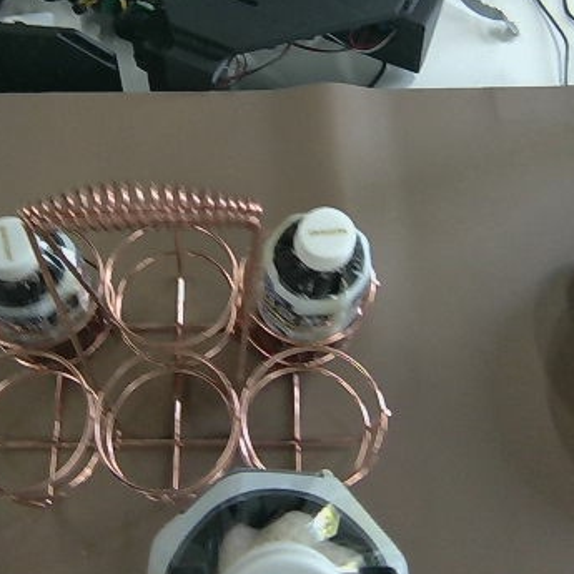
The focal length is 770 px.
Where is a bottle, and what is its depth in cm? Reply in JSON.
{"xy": [318, 263], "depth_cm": 40.8}
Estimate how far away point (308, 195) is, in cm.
65.3
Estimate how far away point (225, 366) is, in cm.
59.2
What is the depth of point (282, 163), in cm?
66.6
